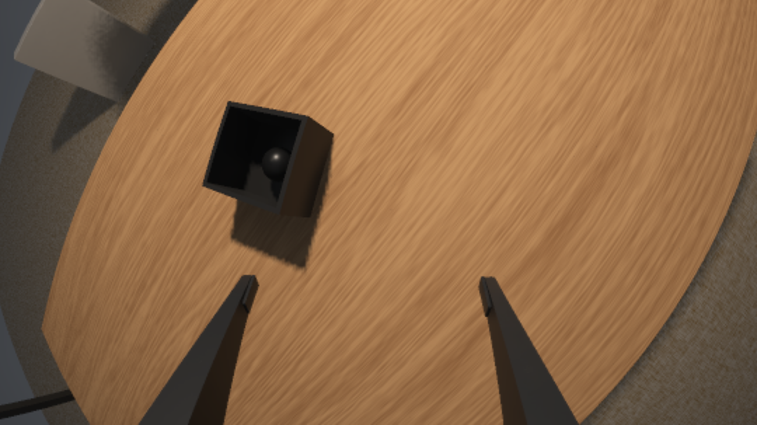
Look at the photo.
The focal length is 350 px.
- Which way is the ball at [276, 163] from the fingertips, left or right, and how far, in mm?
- Probably 113 mm to the left.
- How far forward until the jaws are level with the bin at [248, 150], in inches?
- Approximately 10.9 in.
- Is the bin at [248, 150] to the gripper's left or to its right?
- Left.
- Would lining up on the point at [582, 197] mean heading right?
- yes
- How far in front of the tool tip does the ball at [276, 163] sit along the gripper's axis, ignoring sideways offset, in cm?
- The ball at [276, 163]: 22.9 cm.
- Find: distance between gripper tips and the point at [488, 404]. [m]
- I'd put it at 0.303 m.
